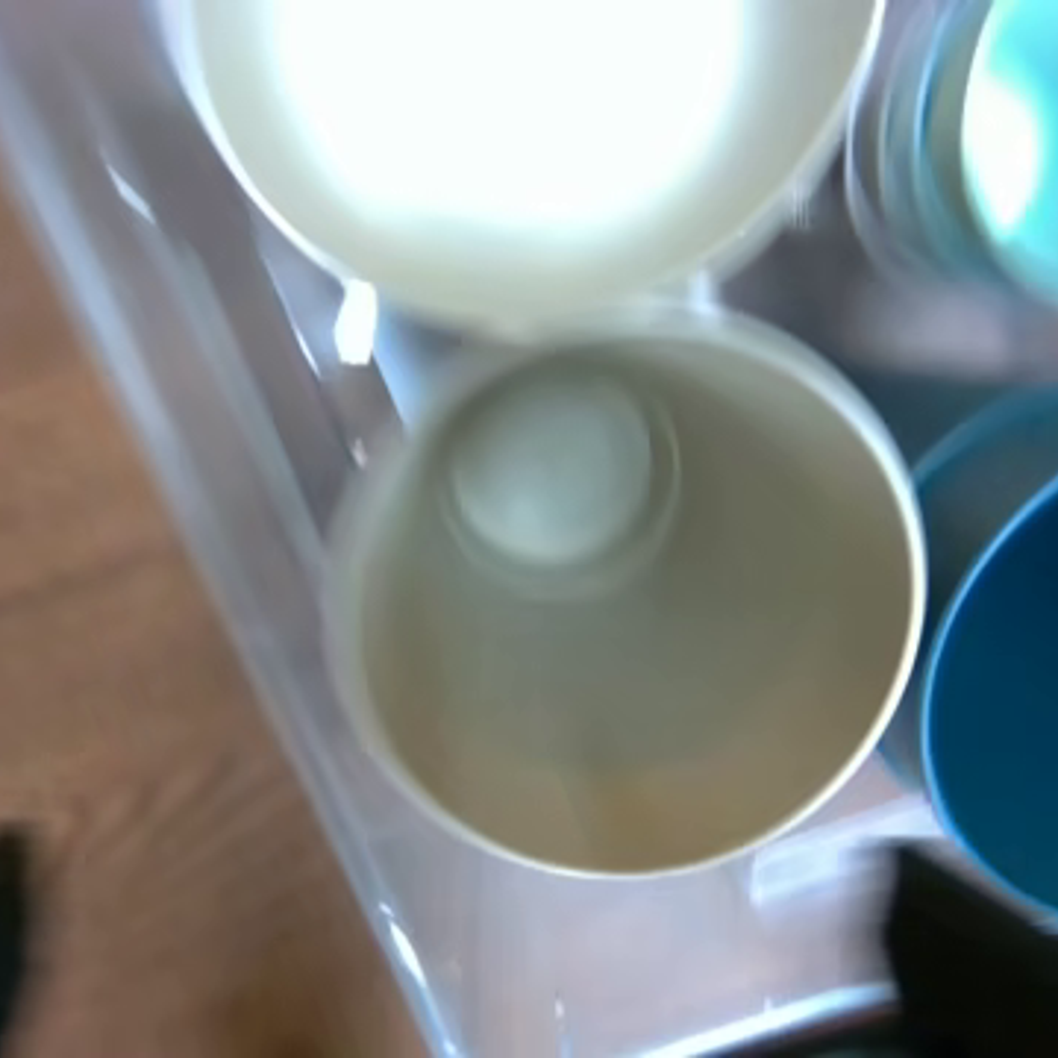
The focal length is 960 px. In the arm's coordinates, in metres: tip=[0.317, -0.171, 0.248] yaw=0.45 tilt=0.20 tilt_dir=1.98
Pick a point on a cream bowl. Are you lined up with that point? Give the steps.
Cream bowl: at (521, 148)
Spot straight below the gripper: (459, 452)
Offset right in the image ≈ 0.018 m
Offset up in the image ≈ 0.097 m
Image right, in the arm's axes = (cos(yaw), sin(yaw)) = (cos(0.45), sin(0.45)) = (0.900, 0.435)
Image up, in the arm's axes = (-sin(yaw), cos(yaw)) = (-0.435, 0.900)
Move = offset right · image right + offset up · image up = 0.018 · (0.900, 0.435) + 0.097 · (-0.435, 0.900) = (-0.026, 0.095) m
Goal = tip + move = (0.317, -0.171) + (-0.026, 0.095) = (0.291, -0.076) m
Length of the move = √((-0.026)² + 0.095²) = 0.098 m
Lined up (within 0.02 m)? 0.098 ≥ 0.02, so no
